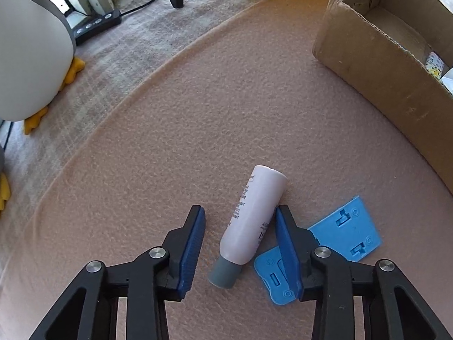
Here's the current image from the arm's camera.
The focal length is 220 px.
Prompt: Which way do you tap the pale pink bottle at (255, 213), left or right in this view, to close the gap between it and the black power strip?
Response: left

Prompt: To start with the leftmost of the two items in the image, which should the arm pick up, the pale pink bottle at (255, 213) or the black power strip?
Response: the black power strip

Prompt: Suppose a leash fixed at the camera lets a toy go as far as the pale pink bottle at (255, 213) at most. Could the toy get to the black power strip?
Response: no

